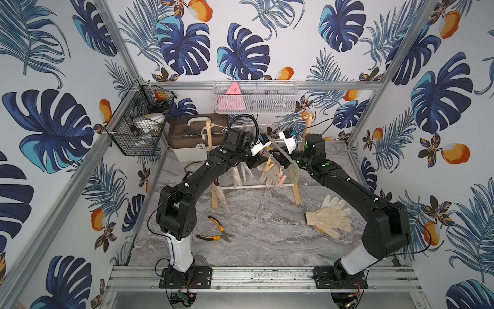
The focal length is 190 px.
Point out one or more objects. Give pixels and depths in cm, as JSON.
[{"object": "beige glove right side", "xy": [329, 219], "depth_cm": 90.4}, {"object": "black wire basket", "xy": [136, 128], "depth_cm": 84.6}, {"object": "aluminium base rail", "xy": [119, 280], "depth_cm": 77.7}, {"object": "yellow handled pliers", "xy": [223, 235], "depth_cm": 85.8}, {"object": "white object in basket", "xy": [150, 121], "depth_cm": 81.1}]
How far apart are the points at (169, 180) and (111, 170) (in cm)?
31.2
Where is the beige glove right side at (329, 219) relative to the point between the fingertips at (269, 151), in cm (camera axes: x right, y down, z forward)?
29.5, 31.1, 9.6
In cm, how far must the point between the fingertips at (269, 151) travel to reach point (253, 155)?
8.5
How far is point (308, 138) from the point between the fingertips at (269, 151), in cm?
19.4
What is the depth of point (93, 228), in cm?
68.6
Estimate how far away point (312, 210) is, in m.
0.946
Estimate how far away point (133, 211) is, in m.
0.930
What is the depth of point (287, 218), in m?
0.924
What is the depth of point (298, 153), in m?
0.721
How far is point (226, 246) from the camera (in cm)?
84.2
